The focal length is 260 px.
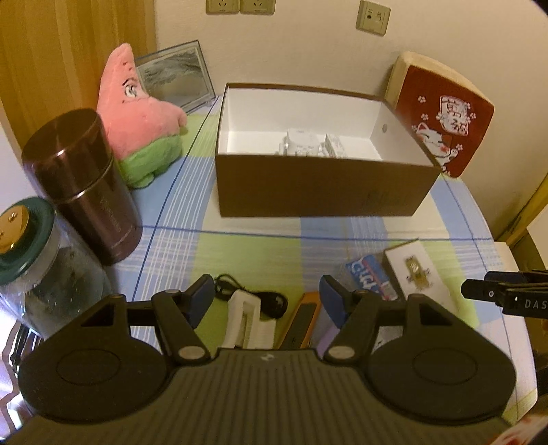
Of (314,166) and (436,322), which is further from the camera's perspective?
(314,166)

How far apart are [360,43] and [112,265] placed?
28.83 inches

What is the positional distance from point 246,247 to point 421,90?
46.3cm

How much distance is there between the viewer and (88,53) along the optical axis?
0.265 m

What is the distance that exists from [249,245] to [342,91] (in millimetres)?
367

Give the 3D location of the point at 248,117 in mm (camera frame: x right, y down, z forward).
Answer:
(-39, -207, 502)

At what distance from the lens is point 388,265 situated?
314 mm

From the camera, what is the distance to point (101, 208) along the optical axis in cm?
24.7

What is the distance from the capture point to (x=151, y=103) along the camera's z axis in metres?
0.347

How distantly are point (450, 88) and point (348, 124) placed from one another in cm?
25.4

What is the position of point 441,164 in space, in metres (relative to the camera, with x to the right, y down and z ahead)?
(0.415, -0.126, 0.496)

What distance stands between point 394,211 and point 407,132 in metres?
0.154

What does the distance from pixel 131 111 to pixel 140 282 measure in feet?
0.817

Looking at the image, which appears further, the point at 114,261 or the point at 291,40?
the point at 291,40

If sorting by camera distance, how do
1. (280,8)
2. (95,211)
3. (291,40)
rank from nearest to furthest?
(95,211), (280,8), (291,40)

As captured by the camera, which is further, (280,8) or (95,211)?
(280,8)

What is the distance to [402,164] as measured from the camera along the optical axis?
31.2cm

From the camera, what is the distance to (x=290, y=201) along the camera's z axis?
0.359 meters

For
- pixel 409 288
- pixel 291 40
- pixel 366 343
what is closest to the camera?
pixel 366 343

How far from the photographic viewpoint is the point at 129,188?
1.324 feet

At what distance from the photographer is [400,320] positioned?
8.3cm

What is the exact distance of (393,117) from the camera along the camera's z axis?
449 mm

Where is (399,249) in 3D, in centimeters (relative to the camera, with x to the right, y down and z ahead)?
(18.3, 4.3, 31.7)
